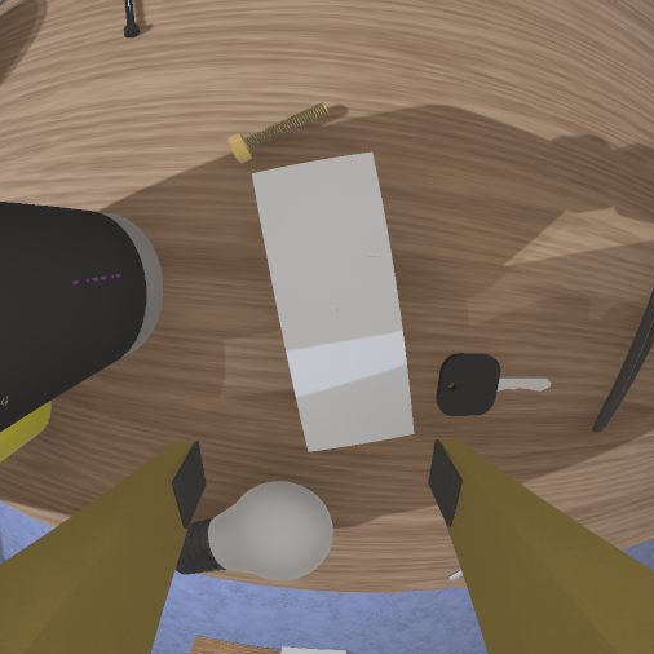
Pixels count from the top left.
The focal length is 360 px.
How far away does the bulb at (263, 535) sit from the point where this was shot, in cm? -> 11.7
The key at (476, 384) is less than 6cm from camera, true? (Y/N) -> N
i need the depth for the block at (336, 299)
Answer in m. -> 0.106
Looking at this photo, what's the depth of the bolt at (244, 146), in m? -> 0.115
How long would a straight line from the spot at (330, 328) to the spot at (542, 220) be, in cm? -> 10.5
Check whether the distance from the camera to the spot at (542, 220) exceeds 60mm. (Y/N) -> Y
